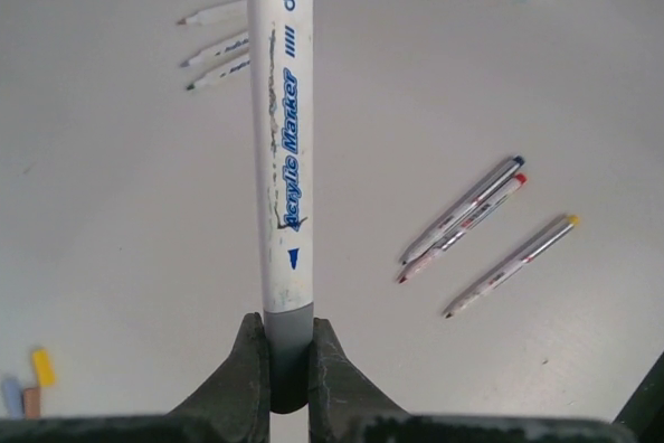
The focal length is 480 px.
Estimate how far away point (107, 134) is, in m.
0.426
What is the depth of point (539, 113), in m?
0.405
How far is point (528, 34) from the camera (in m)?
0.412
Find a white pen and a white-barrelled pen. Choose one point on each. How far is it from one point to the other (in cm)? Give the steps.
White pen: pixel (548, 237), depth ≈ 39.4 cm
White-barrelled pen: pixel (235, 43), depth ≈ 42.0 cm
Gap in the image plane ≈ 31.3 cm
Depth gap = 42.0 - 39.4 = 2.6 cm
Distance = √(gap in the image plane² + depth gap²) = √(31.3² + 2.6²) = 31.4 cm
